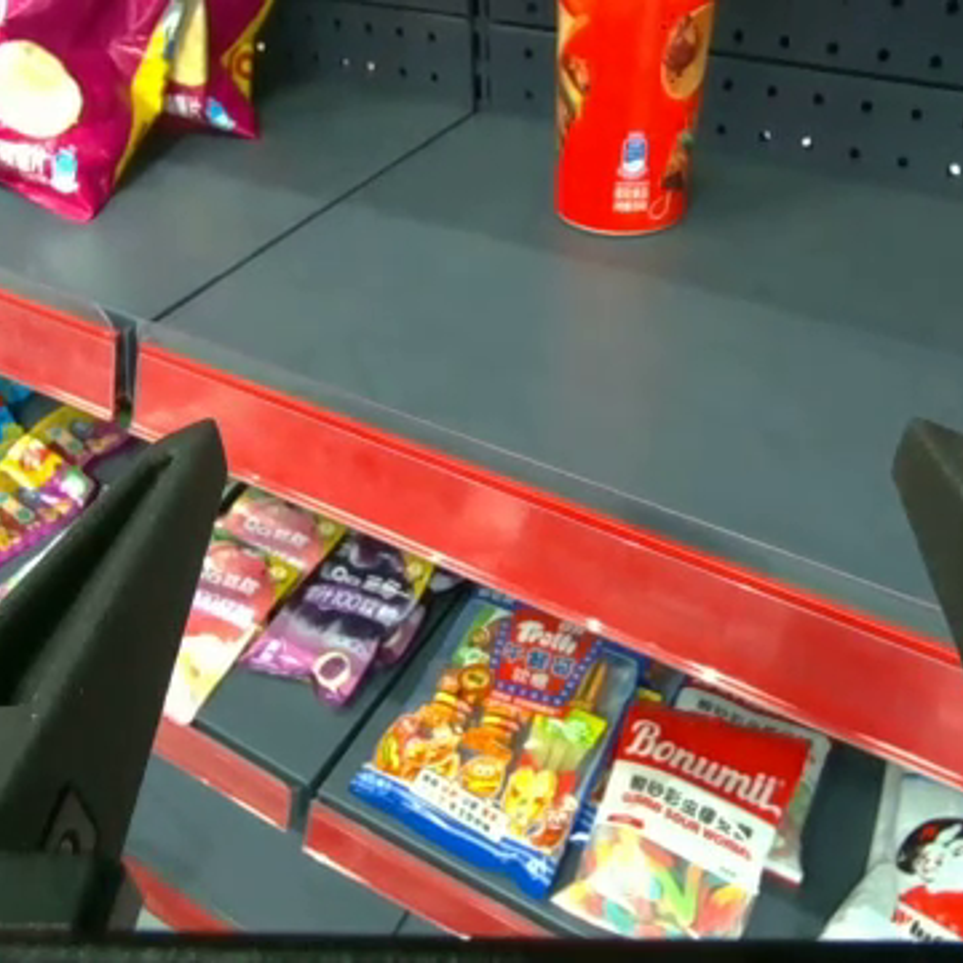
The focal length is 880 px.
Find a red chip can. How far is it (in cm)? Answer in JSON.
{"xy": [629, 41], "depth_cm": 36.3}
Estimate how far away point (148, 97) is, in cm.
50.2
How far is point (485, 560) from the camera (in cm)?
31.3
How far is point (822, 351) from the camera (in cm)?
35.4
